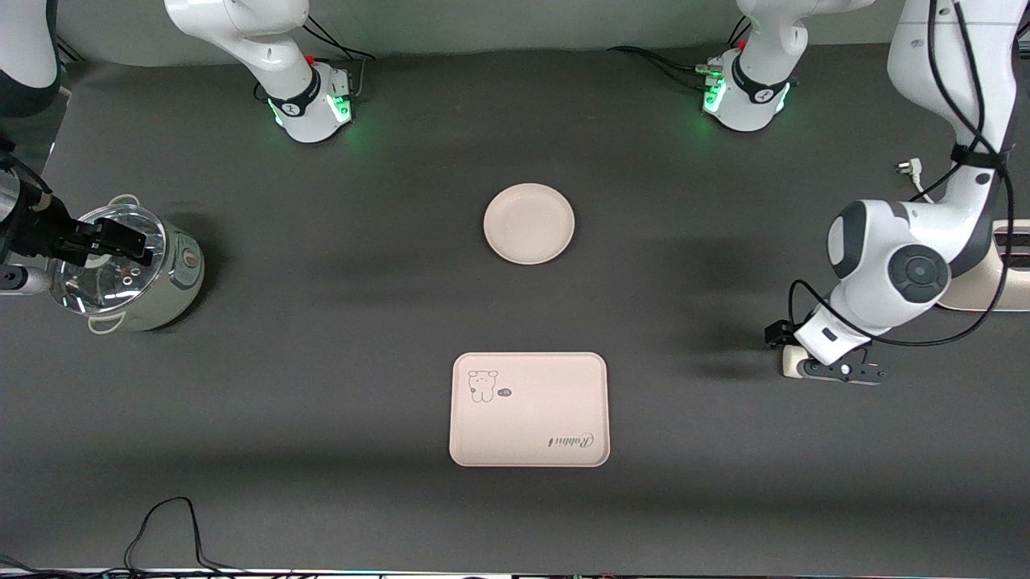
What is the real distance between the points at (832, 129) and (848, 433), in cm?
69.4
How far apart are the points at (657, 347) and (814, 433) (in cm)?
32.2
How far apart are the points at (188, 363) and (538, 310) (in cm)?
73.5
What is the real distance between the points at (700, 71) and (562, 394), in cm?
84.8
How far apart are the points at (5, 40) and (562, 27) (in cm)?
110.0
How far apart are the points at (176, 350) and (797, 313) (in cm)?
128.8
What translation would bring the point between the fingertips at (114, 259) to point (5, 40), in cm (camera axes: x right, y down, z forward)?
11.4, -16.5, -26.8
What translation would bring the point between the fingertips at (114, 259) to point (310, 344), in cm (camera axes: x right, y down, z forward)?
11.0, 15.5, 38.7
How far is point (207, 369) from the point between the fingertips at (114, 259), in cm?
44.4
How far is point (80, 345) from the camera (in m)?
1.117
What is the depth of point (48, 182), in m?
1.274
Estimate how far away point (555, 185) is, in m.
1.191
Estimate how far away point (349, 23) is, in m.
1.280
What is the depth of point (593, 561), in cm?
92.7
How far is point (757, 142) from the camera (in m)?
1.213
